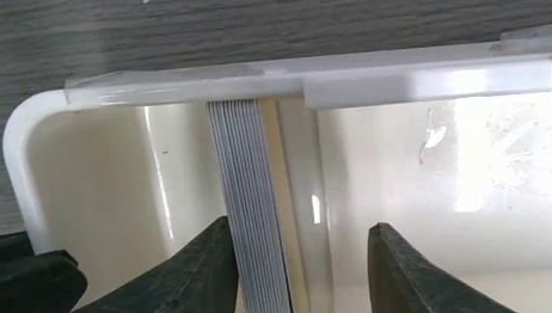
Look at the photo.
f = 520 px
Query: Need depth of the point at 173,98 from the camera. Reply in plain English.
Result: 11.6 cm or so.
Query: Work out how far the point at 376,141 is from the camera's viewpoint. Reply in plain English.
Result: It's roughly 17.6 cm from the lens.
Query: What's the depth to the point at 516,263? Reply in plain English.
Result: The camera is 18.7 cm from the point at 516,263.
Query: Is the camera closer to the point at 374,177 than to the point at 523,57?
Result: no
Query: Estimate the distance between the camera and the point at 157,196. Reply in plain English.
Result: Its depth is about 18.9 cm.
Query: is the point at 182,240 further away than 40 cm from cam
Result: no
